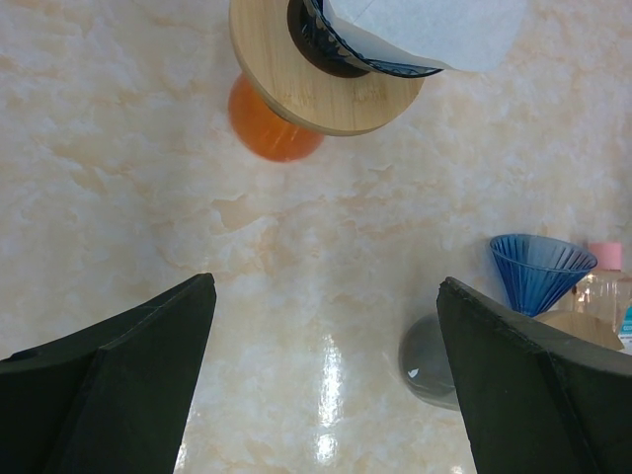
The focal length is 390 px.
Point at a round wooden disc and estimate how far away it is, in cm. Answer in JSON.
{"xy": [328, 104], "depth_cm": 21.0}
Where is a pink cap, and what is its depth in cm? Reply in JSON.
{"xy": [608, 252], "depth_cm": 42.8}
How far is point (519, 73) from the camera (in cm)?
44.9
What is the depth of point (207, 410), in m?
0.31
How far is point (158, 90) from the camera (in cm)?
31.5
